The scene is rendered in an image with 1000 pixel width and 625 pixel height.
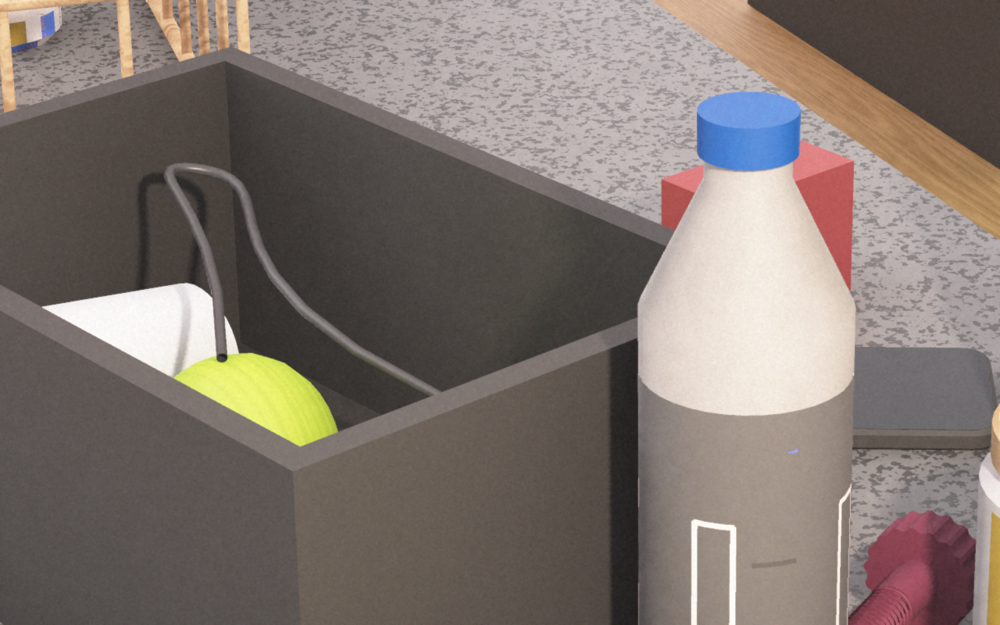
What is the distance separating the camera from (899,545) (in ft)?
3.650

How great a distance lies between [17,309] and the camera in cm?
107.9

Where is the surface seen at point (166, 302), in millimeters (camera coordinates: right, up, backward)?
(-119, 3, -1219)

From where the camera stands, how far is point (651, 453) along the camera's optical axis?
3.342 ft

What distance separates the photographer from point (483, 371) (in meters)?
1.214

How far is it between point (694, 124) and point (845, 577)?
0.533m

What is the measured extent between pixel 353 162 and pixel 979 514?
0.308m

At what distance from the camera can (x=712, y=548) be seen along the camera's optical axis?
101.4 centimetres

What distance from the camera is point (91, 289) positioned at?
1.276 m

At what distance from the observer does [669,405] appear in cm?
100.4

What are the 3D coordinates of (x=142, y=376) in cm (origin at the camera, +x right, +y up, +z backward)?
(-10.8, -1.9, -103.2)

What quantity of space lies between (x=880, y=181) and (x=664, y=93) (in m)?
0.143

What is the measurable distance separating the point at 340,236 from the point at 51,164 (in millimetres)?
109

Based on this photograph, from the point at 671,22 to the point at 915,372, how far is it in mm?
428

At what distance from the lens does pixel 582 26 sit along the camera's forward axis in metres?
1.669

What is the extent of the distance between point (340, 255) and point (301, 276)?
30 mm

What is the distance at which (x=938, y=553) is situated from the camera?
3.628ft

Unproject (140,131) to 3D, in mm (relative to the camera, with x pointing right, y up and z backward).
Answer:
(-134, 67, -1268)
